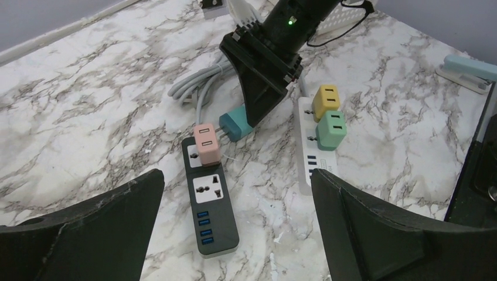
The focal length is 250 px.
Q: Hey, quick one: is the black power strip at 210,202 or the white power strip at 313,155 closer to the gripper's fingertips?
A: the black power strip
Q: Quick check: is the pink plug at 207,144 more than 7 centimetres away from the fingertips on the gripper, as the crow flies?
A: yes
